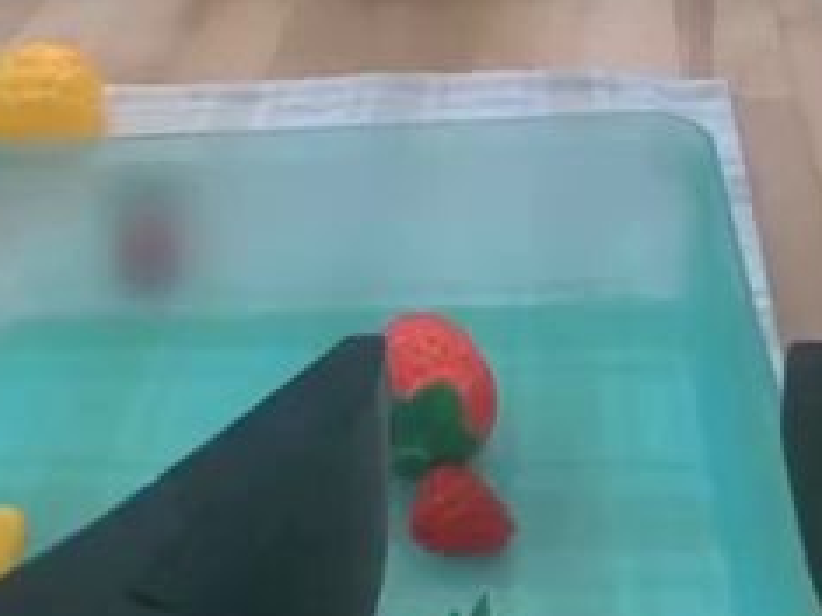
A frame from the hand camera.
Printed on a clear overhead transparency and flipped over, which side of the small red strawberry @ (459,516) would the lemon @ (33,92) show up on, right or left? Right.
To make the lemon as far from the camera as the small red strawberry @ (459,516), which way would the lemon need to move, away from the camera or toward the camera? Toward the camera.
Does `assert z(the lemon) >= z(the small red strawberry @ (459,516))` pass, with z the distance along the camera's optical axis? Yes.
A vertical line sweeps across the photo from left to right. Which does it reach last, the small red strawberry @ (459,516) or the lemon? The small red strawberry.
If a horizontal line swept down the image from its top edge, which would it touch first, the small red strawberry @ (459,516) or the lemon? The lemon.
